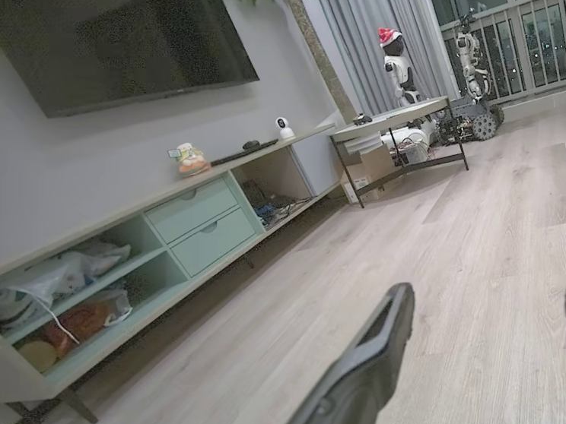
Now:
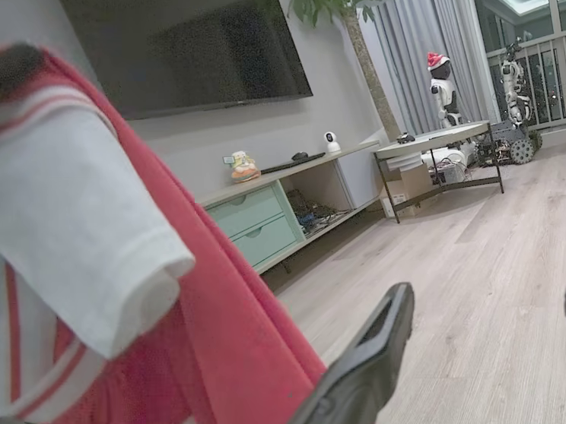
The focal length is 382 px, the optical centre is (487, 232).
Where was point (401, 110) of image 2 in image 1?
[355, 90]
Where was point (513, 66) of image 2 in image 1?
[468, 38]
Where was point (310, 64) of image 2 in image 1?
[253, 46]
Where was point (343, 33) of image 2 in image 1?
[286, 11]
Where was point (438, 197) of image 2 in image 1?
[402, 178]
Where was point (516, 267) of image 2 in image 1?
[486, 241]
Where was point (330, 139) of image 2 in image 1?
[282, 125]
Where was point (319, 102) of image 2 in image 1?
[266, 87]
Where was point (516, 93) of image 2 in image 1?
[473, 67]
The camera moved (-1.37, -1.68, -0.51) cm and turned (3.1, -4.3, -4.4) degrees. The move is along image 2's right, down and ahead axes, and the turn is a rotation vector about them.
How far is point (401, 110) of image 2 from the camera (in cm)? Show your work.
Same point in image 1: (355, 90)
Lens distortion: small
With the camera's turn undone = (355, 90) rotated by (-3.1, 4.3, 4.4) degrees = (398, 108)
Shift in x = 398 - 401 = -3 px, too small to triangulate
Estimated depth ≈ 363.8 cm
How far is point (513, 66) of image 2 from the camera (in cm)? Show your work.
Same point in image 1: (468, 38)
Lens distortion: small
With the camera's turn undone = (468, 38) rotated by (-3.1, 4.3, 4.4) degrees = (511, 63)
Shift in y = 63 - 66 = -3 px, too small to triangulate
Estimated depth ≈ 322.1 cm
